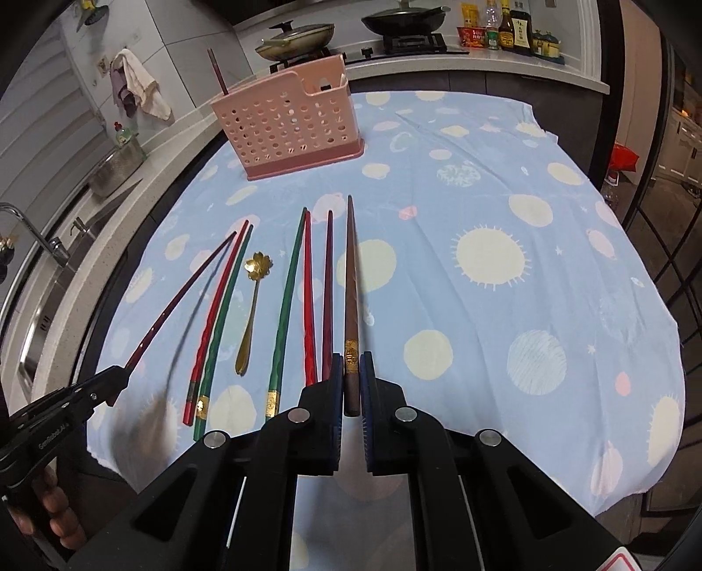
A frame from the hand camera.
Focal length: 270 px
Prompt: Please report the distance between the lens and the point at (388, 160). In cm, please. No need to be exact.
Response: Approximately 31 centimeters.

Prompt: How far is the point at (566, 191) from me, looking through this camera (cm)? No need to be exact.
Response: The point at (566, 191) sits about 23 centimeters away.

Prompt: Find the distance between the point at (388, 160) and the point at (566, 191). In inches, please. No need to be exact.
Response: My estimate is 9 inches.

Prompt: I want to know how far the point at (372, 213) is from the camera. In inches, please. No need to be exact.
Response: Roughly 10 inches from the viewpoint.

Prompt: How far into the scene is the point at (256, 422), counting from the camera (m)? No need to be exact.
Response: About 0.17 meters from the camera.

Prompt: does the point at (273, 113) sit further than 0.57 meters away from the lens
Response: No

